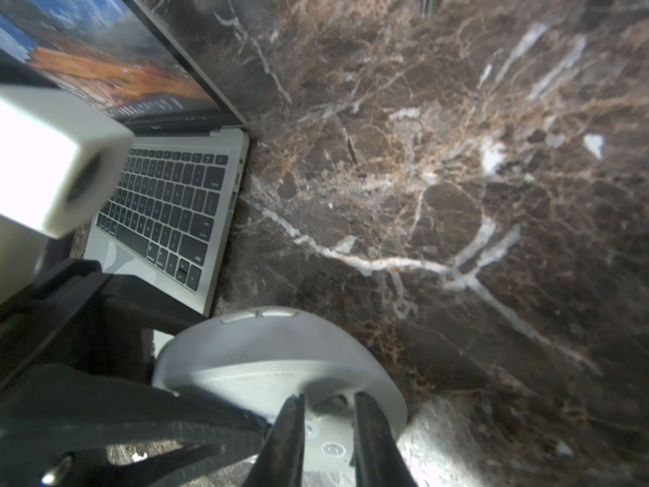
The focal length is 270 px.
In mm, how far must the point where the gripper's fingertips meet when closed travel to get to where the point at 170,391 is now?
56

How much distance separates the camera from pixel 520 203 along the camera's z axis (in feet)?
0.34

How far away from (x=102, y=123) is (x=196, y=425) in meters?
0.09

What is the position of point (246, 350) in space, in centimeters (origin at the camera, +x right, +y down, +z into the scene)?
(-2.6, 3.4, 9.1)

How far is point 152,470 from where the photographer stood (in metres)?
0.10

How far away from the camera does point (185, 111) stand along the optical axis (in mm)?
223

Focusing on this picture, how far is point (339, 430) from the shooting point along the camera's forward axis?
0.330ft

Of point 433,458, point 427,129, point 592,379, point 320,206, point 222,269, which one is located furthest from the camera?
point 222,269

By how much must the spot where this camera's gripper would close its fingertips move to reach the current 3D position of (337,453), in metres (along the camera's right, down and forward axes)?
(0.005, 0.027, 0.015)

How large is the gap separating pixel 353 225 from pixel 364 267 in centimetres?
2.2

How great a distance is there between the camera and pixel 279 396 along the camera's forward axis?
94mm

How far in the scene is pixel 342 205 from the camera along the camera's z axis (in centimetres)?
15.3

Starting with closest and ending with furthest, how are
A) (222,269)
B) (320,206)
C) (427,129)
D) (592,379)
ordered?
(592,379) → (427,129) → (320,206) → (222,269)

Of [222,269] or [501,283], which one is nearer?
[501,283]

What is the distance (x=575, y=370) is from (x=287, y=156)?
0.564 feet

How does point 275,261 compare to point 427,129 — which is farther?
point 275,261

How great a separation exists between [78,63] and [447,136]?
0.30 m

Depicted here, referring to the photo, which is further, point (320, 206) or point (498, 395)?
point (320, 206)

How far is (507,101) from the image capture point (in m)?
0.11

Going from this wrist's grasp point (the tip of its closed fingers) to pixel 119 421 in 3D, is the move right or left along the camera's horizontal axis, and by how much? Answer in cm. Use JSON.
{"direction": "left", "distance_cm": 6.4}

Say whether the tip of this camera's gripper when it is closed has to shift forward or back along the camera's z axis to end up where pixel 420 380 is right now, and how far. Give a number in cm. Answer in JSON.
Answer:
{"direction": "forward", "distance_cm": 2.2}

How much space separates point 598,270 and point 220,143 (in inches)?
8.98

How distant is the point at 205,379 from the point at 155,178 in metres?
0.25

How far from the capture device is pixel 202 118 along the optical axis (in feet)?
0.72

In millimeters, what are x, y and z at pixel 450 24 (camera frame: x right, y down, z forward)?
(60, -97, 132)

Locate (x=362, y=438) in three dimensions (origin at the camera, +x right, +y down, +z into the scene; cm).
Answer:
(1.0, 4.8, 7.1)

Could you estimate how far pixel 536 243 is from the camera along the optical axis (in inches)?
3.95
